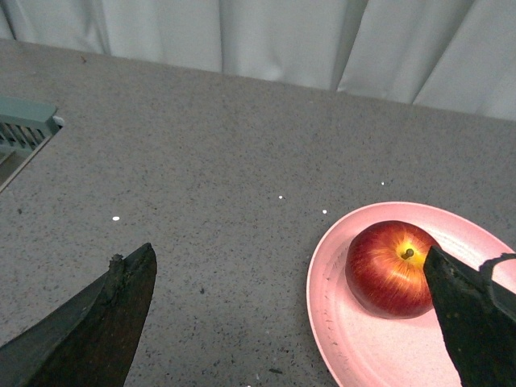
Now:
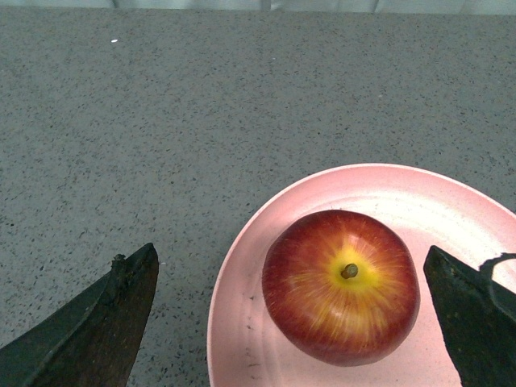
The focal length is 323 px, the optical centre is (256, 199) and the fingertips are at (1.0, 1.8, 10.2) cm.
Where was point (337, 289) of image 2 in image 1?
[402, 260]
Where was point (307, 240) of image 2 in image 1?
[383, 232]
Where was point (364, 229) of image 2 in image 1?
[416, 232]
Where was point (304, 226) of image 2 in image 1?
[380, 225]
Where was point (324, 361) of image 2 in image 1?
[383, 315]
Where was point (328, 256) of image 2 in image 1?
[395, 243]
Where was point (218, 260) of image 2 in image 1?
[302, 253]
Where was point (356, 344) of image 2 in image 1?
[413, 292]
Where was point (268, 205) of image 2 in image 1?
[344, 218]
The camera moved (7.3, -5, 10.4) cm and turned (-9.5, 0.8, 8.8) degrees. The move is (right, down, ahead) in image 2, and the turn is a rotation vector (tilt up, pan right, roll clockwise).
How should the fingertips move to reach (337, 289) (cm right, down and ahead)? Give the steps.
In image 1: (402, 260)
Lens distortion: small
Corrected for the turn = (402, 260) rotated by (9.5, -0.8, -8.8) degrees = (398, 184)
Parallax in y = 184 - 289 = -105 px
Pixels from centre = 184 - 199 = -15 px
Depth = (focal length × move down - pixels from centre × move ahead) / parallax = (323 × (-5) - (-15) × 10.4) / (-105) = (-1615 - (-156)) / (-105) = -1459 / (-105) = 13.9 cm
Right of the camera = (x - centre x) × depth / focal length = (337 - 256) × 13.9 / 323 = 3.5 cm
Down from the camera = (y - centre y) × depth / focal length = (289 - 199) × 13.9 / 323 = 3.9 cm
From the fingertips = (right, down, depth) - fingertips = (3.5, 3.9, 13.9) - (1.0, 1.8, 10.2) = (2.5, 2.1, 3.7) cm
Between the fingers? no
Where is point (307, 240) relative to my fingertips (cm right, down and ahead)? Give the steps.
In image 1: (383, 232)
Lens distortion: small
Corrected for the turn = (383, 232) rotated by (9.5, -0.8, -8.8) degrees = (377, 159)
Parallax in y = 159 - 240 = -81 px
Pixels from centre = 159 - 199 = -40 px
Depth = (focal length × move down - pixels from centre × move ahead) / parallax = (323 × (-5) - (-40) × 10.4) / (-81) = (-1615 - (-416)) / (-81) = -1199 / (-81) = 14.8 cm
Right of the camera = (x - centre x) × depth / focal length = (307 - 256) × 14.8 / 323 = 2.3 cm
Down from the camera = (y - centre y) × depth / focal length = (240 - 199) × 14.8 / 323 = 1.9 cm
From the fingertips = (right, down, depth) - fingertips = (2.3, 1.9, 14.8) - (1.0, 1.8, 10.2) = (1.3, 0.1, 4.6) cm
Between the fingers? no
